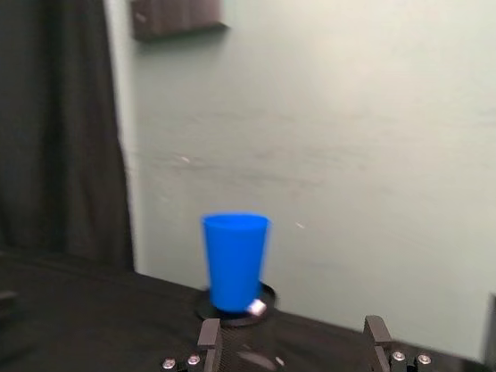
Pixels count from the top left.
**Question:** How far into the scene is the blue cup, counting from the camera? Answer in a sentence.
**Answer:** The blue cup lies at roughly 11.5 inches from the camera.

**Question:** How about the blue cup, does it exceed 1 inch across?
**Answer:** Yes.

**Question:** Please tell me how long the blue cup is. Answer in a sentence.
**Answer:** The overall length of the blue cup works out to 3.7 inches.

